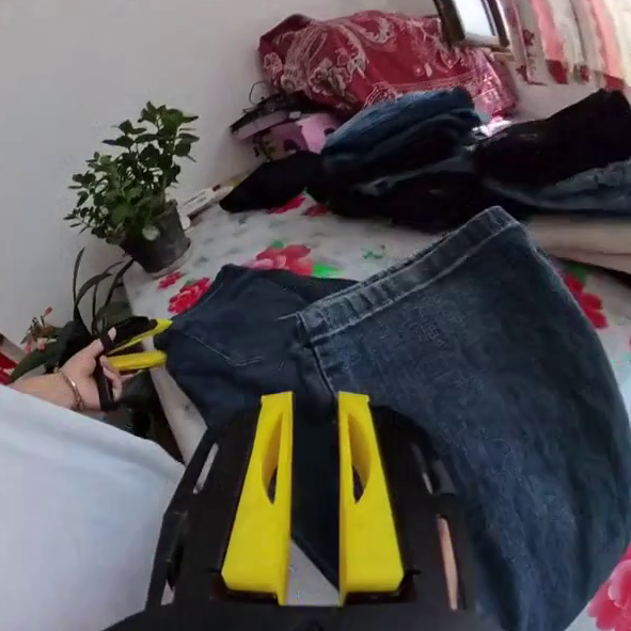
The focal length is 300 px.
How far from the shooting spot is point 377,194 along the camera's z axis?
2.167ft

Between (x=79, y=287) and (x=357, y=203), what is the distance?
1.129 metres

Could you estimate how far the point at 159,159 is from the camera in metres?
0.790

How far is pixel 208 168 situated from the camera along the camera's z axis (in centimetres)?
127.8

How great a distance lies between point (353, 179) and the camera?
0.680 m

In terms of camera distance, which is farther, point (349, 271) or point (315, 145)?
point (315, 145)

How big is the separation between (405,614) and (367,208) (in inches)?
29.29

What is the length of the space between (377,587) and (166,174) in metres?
1.009

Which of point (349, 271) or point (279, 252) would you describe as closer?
point (349, 271)

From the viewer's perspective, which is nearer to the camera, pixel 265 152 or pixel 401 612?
pixel 401 612

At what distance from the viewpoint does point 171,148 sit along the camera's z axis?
77.7 centimetres

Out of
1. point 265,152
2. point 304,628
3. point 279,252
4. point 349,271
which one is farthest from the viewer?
point 265,152

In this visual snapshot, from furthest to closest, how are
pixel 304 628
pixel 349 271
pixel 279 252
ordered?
pixel 279 252 > pixel 349 271 > pixel 304 628

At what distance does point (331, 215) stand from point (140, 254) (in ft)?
1.869

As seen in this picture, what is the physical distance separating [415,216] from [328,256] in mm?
208

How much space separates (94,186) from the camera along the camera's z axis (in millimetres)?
710

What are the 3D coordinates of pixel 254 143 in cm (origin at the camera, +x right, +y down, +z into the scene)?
(-25.4, -78.6, 126.4)

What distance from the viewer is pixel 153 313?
2.449ft

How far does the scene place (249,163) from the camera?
4.460 ft

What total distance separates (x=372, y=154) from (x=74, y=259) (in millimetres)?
1170

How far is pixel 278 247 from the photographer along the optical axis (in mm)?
773

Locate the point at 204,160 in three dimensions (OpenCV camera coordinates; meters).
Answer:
(-0.477, -0.725, 1.256)

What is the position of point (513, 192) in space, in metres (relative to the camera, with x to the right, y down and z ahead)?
(0.361, -0.251, 0.486)
